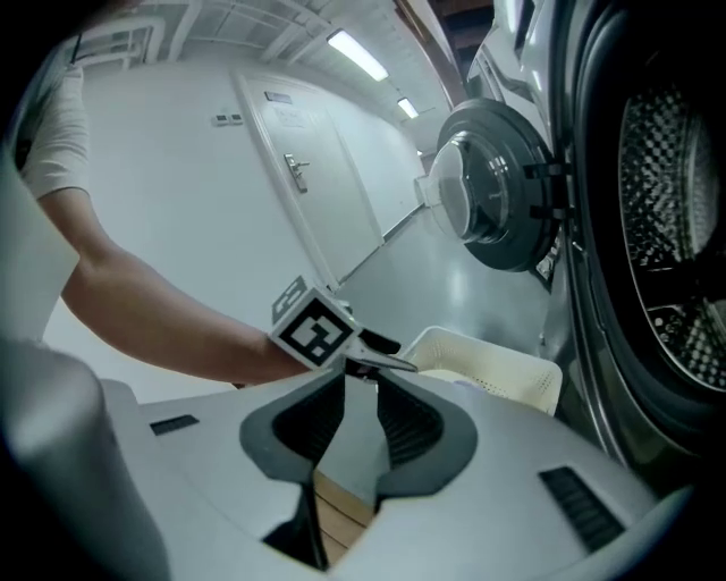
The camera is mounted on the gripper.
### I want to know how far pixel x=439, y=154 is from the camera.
about 41.3 cm

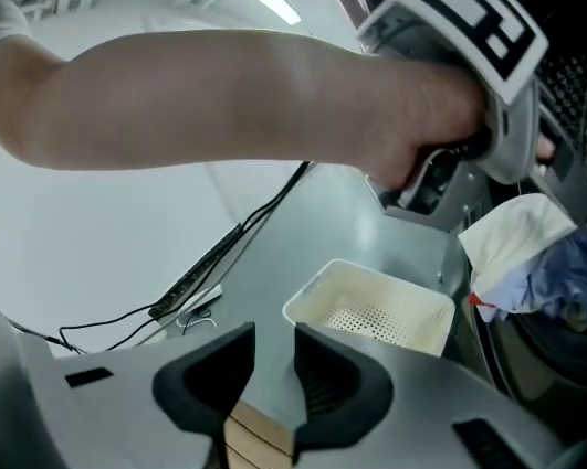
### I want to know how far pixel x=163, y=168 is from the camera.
about 80.9 cm

